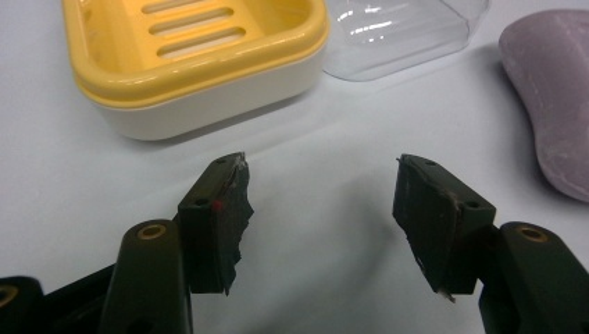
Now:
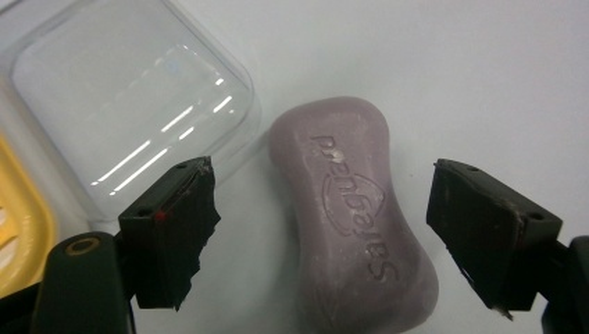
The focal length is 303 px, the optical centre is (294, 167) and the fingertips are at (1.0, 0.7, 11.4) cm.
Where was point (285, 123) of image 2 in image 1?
[541, 17]
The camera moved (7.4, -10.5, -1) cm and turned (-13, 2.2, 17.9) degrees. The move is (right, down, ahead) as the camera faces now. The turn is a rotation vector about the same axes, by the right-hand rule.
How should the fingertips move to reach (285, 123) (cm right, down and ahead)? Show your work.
In image 1: (541, 17)
Lens distortion: small
Without the rotation = (541, 17) rotated by (13, -2.2, -17.9) degrees = (488, -158)
Shift in y = -158 - 123 = -281 px
Pixels from centre = -158 - 167 = -325 px
Depth = (focal length · move down - pixels from centre · move ahead) / shift = (303 · (-10.5) - (-325) · (-1)) / (-281) = (-3181.5 - 325) / (-281) = -3506.5 / (-281) = 12.5 cm
Right of the camera = (x - centre x) · depth / focal length = (285 - 294) · 12.5 / 303 = -0.4 cm
Down from the camera = (y - centre y) · depth / focal length = (123 - 167) · 12.5 / 303 = -1.8 cm
Offset = (right, down, depth) - fingertips = (-0.4, -1.8, 12.5) - (1.0, 0.7, 11.4) = (-1.4, -2.5, 1.1) cm
Would the fingertips close on that exact spot? no
